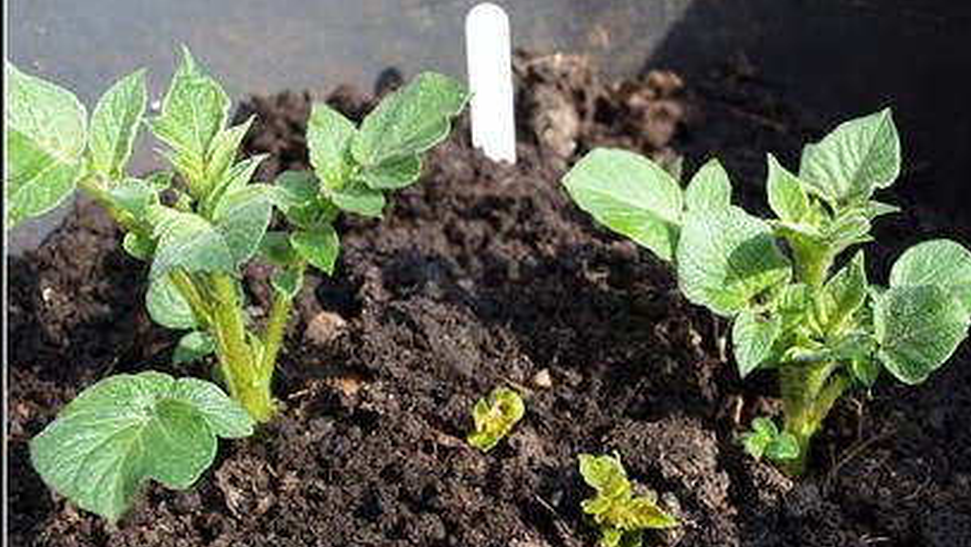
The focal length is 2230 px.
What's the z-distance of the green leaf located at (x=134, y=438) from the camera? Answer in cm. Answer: approx. 73.3 centimeters
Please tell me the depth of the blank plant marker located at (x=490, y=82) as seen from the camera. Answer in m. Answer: approx. 0.930 meters
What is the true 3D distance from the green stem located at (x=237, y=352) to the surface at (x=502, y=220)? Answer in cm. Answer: approx. 16.5 centimeters
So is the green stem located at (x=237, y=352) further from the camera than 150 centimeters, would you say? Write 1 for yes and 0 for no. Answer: 0
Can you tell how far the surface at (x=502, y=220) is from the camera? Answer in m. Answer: approx. 0.924 meters
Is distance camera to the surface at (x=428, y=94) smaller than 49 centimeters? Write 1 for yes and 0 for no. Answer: 0
